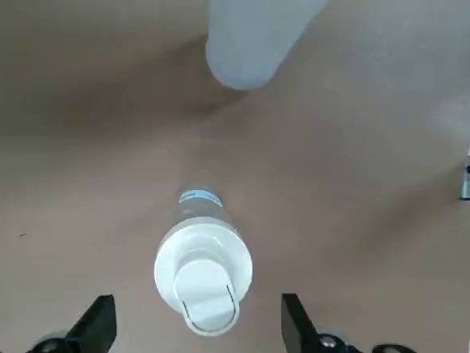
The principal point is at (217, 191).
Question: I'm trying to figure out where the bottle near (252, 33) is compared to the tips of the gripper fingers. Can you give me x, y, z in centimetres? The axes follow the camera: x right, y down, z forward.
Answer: [3.5, -17.2, 7.2]

